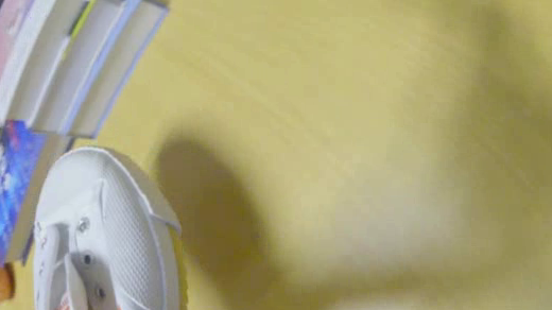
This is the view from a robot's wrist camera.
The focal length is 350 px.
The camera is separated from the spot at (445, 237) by 18 centimeters.
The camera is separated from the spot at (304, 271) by 21 centimeters.
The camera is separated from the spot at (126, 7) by 27 centimeters.
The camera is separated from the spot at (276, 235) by 22 centimeters.
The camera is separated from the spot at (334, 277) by 20 centimeters.
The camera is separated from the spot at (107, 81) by 30 centimeters.
